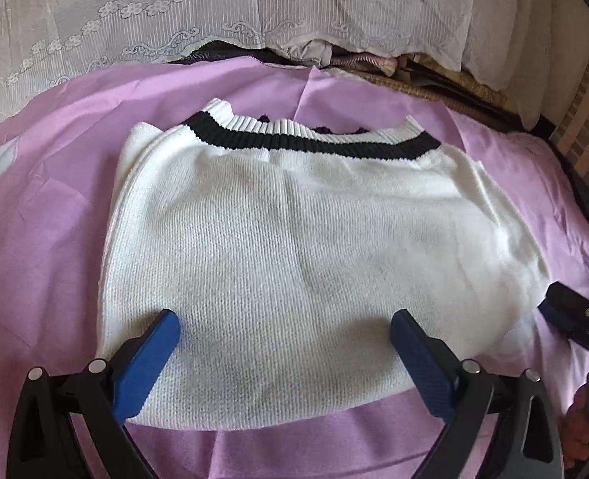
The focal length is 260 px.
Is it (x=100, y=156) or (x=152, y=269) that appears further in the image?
(x=100, y=156)

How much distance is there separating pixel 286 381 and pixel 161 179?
135mm

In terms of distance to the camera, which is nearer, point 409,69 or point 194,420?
point 194,420

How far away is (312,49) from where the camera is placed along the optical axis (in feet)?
1.423

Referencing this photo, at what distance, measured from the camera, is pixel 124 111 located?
239 mm

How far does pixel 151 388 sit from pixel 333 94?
1.239 feet

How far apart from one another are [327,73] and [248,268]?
0.454 m

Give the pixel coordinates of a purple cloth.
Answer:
[37,259]

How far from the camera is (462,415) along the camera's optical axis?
0.046m

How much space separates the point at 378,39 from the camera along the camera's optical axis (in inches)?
15.58

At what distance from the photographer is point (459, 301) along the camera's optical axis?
12.6cm

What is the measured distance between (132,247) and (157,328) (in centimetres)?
5.1

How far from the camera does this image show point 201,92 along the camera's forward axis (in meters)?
0.292

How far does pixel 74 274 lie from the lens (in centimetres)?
11.2

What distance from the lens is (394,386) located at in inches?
3.76

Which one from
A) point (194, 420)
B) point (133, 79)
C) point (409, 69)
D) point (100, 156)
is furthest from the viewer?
point (409, 69)

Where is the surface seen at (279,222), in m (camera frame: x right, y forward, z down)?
(-0.008, 0.141, -0.009)

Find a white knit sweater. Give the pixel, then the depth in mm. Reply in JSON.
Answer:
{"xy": [287, 259], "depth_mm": 131}

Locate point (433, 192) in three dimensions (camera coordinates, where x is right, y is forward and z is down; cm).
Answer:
(11.4, 18.4, -3.8)
